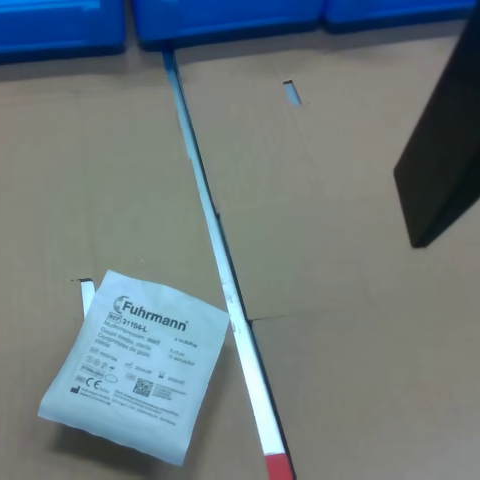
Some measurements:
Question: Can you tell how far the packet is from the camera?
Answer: 0.311 m

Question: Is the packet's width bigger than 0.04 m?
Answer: yes

